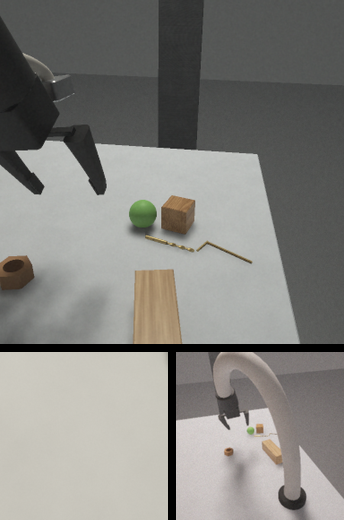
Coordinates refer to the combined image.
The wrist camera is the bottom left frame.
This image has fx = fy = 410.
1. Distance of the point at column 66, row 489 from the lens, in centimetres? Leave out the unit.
20.6
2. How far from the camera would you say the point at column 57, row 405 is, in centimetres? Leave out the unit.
20.9
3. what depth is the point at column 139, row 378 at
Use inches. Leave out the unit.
8.4
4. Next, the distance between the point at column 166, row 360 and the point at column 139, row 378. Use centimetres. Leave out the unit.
1.8
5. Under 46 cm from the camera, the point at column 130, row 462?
yes
